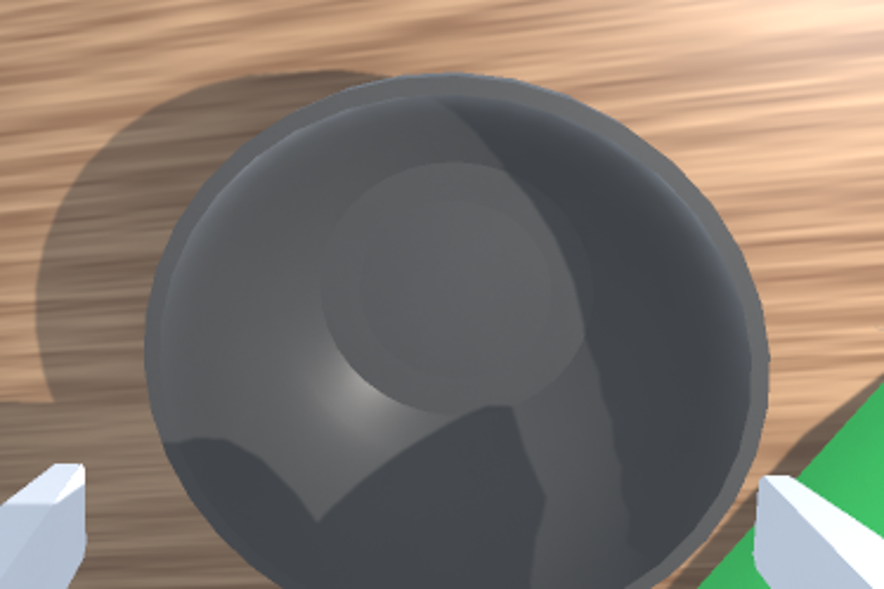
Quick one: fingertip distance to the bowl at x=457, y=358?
71 millimetres
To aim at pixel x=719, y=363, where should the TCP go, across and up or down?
right: 56 millimetres and up: 12 millimetres
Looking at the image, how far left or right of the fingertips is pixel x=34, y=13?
left: 80 millimetres
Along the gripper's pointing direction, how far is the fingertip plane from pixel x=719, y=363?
33 millimetres
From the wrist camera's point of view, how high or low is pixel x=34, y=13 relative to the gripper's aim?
up: 77 millimetres
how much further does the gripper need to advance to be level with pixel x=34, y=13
75 millimetres
